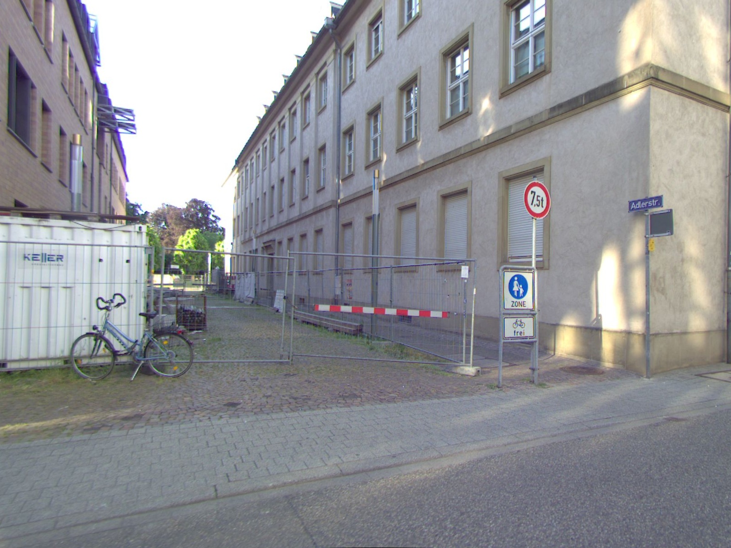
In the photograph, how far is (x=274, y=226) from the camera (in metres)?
31.8

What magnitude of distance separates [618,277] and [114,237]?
8.92m

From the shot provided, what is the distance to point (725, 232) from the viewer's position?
8.85m

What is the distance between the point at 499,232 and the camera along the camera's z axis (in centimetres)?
1118

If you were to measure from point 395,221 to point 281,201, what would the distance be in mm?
15581

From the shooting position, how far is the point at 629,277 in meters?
7.98

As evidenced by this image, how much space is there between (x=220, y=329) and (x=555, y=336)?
8.28 meters

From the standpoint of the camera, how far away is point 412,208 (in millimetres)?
15203

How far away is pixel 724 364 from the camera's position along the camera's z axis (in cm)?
779

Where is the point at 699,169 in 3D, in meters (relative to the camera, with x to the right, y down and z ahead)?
(6.52, -1.96, 8.60)

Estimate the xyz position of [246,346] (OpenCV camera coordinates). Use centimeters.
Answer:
(-242, 143, 927)

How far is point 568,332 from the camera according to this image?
917 centimetres

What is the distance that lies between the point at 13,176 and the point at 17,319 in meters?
8.15

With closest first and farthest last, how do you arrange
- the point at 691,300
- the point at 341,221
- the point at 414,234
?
the point at 691,300
the point at 414,234
the point at 341,221

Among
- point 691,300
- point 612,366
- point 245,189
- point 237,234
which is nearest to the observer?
point 612,366

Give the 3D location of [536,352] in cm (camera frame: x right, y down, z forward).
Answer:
(352, 156, 915)

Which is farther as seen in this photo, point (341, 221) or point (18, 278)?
point (341, 221)

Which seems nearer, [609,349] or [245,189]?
[609,349]

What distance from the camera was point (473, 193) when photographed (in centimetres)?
1209

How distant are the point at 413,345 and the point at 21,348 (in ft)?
23.2

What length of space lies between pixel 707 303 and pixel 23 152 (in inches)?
723

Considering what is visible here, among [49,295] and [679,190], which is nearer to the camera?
[49,295]

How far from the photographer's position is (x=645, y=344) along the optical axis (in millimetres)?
7804
